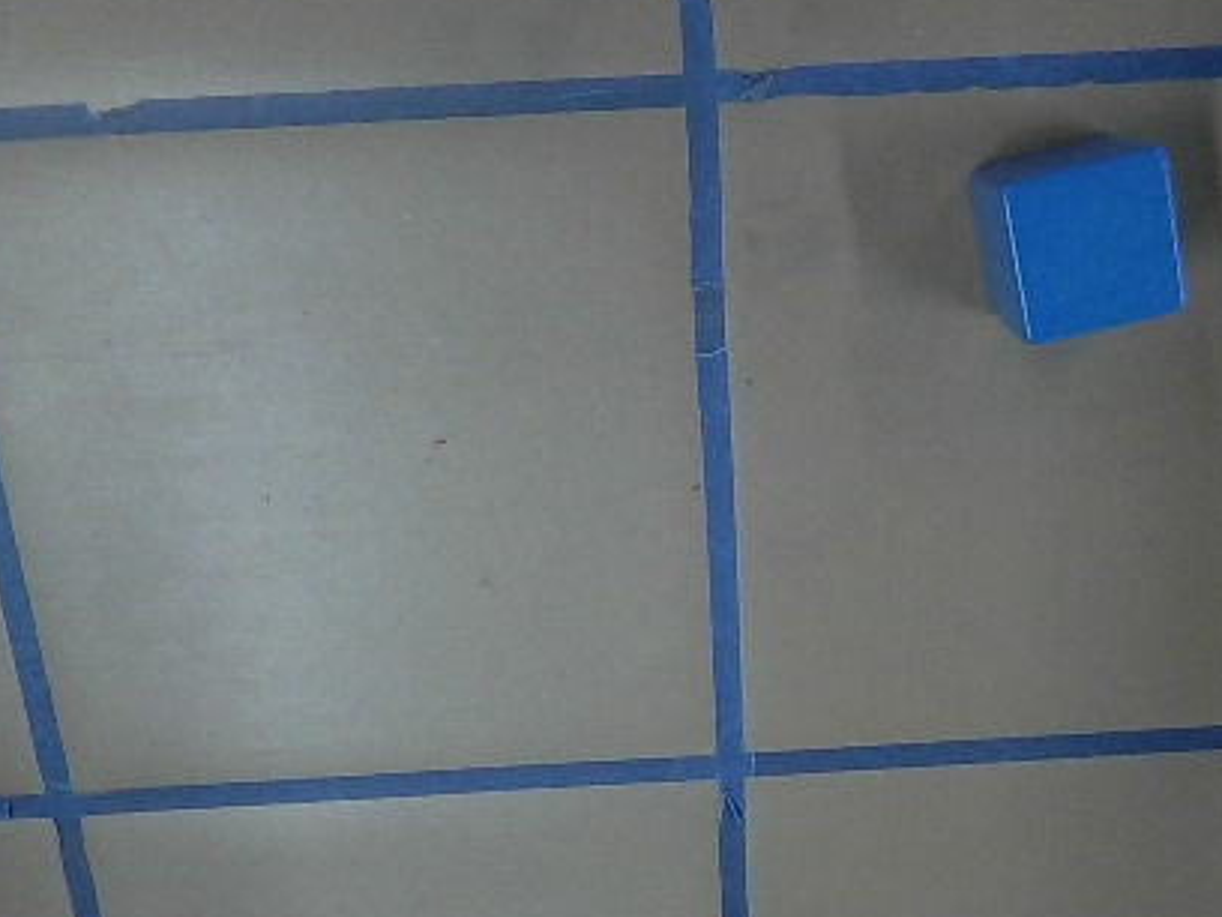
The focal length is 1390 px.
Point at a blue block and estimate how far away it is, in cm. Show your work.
Position in the image: (1076, 217)
Opposite edges: (982, 258), (1176, 219)
Span in the image = √((1176 - 982)² + (258 - 219)²) = 198 px
Physical span ≈ 6.0 cm
Depth = focal length × physical span / span in the image = 1390 × 6.0 / 198 = 42.1 cm
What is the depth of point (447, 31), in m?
0.43
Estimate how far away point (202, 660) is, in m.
0.49
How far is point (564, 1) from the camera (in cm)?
42.6
